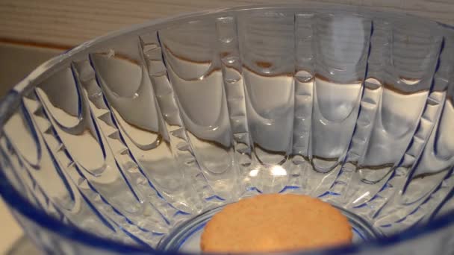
Estimate the camera's range to the golden brown biscuit. Tell me briefly.
I'd say 37.9cm.

is the camera less than 60cm away from the bowl base
Yes

The spot at pixel (393, 199): less than 70cm from camera?
Yes

